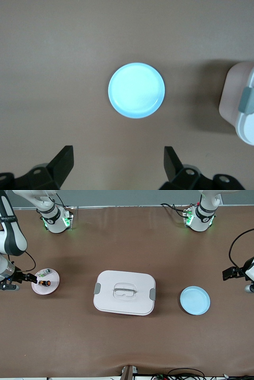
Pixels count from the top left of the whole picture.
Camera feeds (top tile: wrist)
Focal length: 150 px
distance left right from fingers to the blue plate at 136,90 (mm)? 37 millimeters to the right.
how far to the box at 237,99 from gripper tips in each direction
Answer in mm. 309 millimeters to the right, then 33 millimeters up, then 256 millimeters forward.
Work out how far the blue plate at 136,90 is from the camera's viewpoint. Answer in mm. Approximately 518 millimeters.
